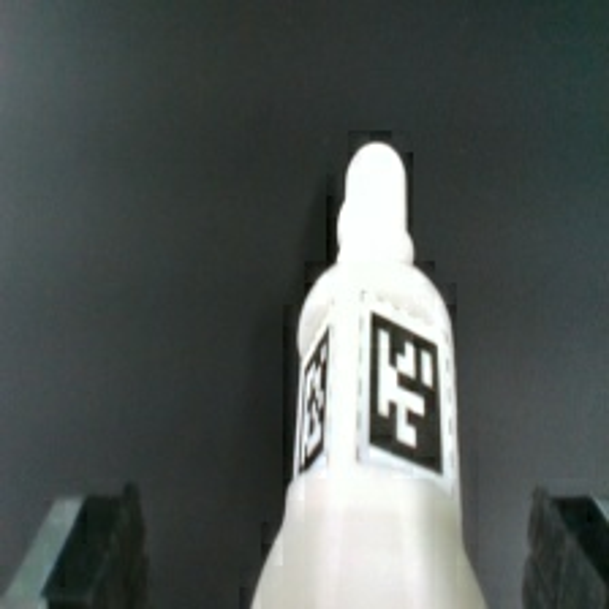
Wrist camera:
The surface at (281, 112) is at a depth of 17.3 cm.
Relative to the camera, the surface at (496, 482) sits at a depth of 14.7 cm.
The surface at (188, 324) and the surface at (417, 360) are 8.2 cm apart.
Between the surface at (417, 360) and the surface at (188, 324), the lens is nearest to the surface at (417, 360).
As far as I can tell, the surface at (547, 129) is 17.9 cm from the camera.
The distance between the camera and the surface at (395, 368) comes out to 11.0 cm.
